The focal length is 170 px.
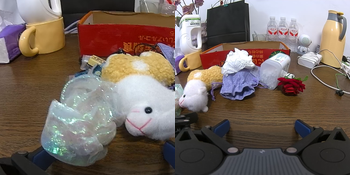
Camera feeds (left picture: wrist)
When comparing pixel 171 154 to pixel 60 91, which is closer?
pixel 171 154

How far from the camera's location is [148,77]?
165mm

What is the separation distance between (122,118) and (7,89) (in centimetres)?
21.4

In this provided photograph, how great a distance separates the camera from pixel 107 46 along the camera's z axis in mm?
321

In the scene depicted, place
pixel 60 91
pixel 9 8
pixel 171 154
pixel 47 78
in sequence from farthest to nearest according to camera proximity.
pixel 9 8
pixel 47 78
pixel 60 91
pixel 171 154

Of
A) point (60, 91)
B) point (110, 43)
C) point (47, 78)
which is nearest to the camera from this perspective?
point (60, 91)

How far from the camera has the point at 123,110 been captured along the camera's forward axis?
140 millimetres

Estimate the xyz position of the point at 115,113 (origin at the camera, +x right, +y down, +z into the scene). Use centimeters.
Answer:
(2.3, 2.1, 13.3)

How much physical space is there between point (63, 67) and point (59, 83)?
0.058 m

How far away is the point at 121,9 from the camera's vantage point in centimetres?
49.2

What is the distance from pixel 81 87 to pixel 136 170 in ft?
0.285

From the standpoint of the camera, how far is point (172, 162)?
0.354 ft

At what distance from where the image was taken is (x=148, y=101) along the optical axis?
136 mm

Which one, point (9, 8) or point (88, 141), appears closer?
point (88, 141)

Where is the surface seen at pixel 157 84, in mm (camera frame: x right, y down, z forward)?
(68, -3, 152)

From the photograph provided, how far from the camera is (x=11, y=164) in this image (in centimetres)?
8.3

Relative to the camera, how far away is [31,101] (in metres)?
0.231

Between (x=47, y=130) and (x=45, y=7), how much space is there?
1.003ft

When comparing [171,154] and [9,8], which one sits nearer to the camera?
[171,154]

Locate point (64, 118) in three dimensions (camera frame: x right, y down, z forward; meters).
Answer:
(-0.017, 0.021, 0.116)

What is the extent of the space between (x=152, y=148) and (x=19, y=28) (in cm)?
39.7

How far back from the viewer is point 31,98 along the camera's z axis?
23.6 cm

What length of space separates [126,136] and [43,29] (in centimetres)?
30.3
